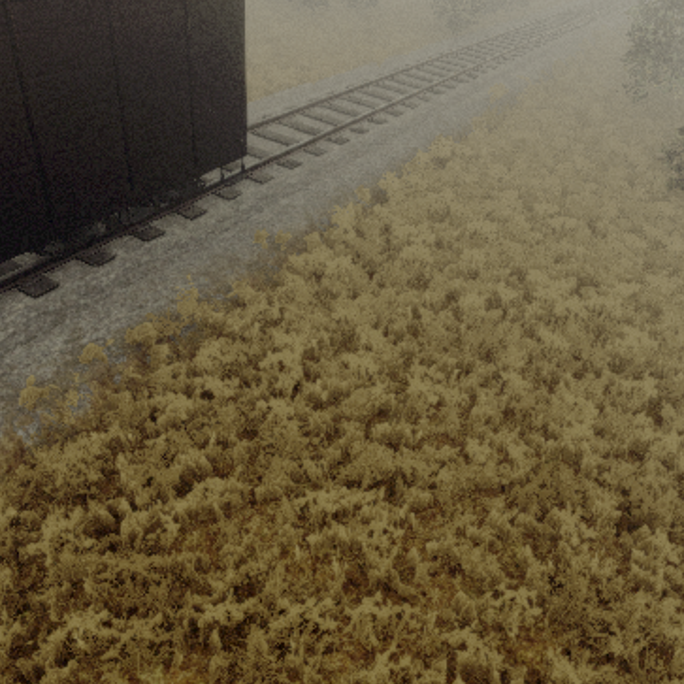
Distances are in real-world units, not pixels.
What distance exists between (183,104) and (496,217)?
748 cm

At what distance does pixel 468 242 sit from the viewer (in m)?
12.4

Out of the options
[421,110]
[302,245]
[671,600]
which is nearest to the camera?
[671,600]

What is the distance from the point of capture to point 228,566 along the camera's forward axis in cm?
714

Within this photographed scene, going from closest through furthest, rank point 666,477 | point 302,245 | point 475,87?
point 666,477 → point 302,245 → point 475,87

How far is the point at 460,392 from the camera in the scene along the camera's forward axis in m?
9.54

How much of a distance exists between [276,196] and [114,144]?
4408 mm

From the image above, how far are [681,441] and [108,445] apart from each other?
8.21 metres

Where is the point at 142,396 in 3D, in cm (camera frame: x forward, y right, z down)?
(896, -267, 68)

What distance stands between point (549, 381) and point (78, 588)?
694 cm

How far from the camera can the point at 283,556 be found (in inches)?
292

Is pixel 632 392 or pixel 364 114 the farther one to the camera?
pixel 364 114

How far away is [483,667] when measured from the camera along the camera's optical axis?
20.8ft

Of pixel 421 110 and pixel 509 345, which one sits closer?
pixel 509 345

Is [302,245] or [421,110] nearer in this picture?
[302,245]

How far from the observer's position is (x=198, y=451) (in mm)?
8011

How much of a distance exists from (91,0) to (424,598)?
821cm

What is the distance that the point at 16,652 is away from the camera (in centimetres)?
663

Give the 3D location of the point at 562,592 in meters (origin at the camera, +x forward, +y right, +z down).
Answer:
(6.82, 2.50, 2.77)

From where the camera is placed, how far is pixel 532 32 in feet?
96.2

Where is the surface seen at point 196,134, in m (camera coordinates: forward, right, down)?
(10.13, -2.35, -3.49)

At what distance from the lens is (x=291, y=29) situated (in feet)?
83.1

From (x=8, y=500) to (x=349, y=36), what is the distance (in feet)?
79.6
